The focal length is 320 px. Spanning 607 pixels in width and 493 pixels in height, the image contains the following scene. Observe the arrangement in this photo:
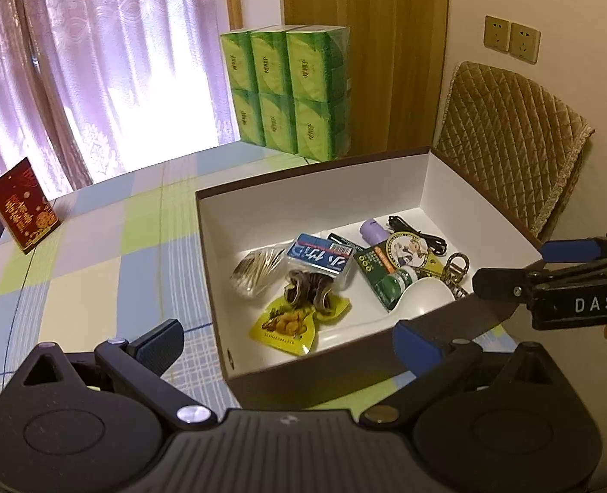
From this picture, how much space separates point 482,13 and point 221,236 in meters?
0.843

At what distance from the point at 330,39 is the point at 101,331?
21.81 inches

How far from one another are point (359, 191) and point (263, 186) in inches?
5.47

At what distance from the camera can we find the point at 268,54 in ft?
1.670

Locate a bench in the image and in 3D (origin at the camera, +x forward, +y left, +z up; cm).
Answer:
(92, 246), at (46.9, 36.2, 0.0)

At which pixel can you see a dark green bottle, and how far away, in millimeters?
(385, 280), 372 millimeters

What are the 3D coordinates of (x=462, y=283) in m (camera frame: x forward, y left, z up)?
(0.391, -0.213, -0.050)

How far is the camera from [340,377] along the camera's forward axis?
0.839ft

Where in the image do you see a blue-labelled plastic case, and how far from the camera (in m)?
(321,259), 0.392 m

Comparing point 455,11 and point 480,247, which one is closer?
point 480,247

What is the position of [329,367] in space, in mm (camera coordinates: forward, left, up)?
(234, -21, -93)

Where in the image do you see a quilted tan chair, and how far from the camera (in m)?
[510,143], 0.624 m

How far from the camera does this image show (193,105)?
132.9 cm

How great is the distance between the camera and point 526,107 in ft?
1.811

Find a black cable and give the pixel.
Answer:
[436, 243]

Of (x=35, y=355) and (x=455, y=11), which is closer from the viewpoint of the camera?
(x=35, y=355)

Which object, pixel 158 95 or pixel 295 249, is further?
pixel 158 95

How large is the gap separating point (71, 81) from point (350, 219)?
4.456 feet

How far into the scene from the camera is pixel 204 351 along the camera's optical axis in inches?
13.45

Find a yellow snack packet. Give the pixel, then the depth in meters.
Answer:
(291, 328), 0.335 meters

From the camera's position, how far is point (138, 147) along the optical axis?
53.34 inches

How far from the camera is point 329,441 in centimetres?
5.3

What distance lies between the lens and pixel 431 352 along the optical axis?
0.100m
